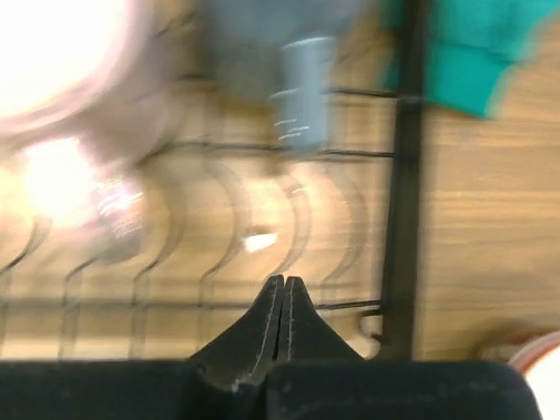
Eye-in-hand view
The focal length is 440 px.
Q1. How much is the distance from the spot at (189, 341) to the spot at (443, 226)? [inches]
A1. Somewhere around 7.1 in.

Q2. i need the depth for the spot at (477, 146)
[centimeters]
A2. I'd say 29.4 cm.

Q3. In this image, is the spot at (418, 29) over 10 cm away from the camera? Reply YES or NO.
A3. YES.

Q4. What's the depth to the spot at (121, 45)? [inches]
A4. The spot at (121, 45) sits about 5.2 in away.

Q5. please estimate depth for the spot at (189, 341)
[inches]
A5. It's roughly 10.4 in from the lens.

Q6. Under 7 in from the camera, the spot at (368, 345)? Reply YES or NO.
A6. NO.

